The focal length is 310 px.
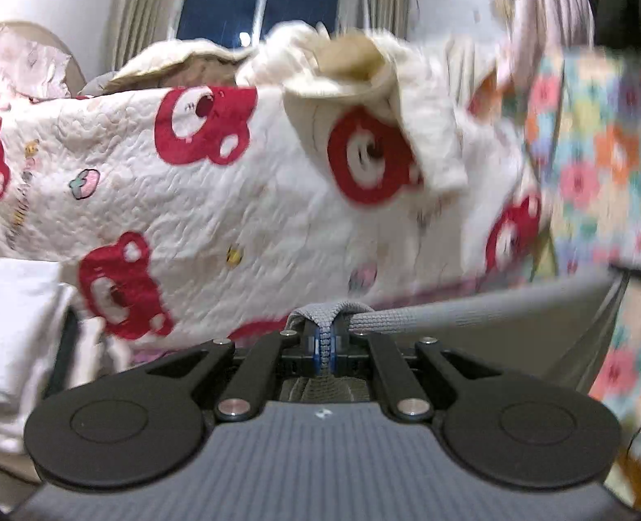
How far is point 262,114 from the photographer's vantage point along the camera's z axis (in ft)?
1.746

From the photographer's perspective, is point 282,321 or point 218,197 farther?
point 282,321

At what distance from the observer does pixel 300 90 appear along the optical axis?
0.507 metres

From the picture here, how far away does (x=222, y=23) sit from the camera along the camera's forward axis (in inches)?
68.74

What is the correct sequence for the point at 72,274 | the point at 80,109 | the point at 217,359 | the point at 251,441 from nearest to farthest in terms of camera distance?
the point at 251,441 < the point at 217,359 < the point at 80,109 < the point at 72,274

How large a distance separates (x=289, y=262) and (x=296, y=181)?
0.558 ft

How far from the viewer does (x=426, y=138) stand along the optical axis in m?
0.521

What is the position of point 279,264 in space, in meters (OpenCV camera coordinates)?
(-0.086, 0.009, 0.633)

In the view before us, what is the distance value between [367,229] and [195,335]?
452mm

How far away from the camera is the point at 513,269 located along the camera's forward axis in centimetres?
80.0

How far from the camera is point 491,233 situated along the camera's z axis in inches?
28.49

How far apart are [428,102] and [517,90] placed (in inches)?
24.44

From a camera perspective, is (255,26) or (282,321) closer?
(282,321)

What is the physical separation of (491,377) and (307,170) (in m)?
0.561

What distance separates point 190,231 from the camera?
549mm

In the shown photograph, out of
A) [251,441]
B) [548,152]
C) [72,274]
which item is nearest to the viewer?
[251,441]

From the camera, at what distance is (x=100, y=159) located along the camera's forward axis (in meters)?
0.465

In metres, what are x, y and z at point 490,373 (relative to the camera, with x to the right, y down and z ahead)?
(0.048, 0.032, 0.072)

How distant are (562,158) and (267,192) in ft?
2.890

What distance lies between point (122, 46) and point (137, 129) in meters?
1.873

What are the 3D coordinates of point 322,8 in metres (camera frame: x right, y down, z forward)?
(0.020, -2.084, 1.886)

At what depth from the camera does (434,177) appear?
52.5 cm

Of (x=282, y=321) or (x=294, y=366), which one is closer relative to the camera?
(x=294, y=366)
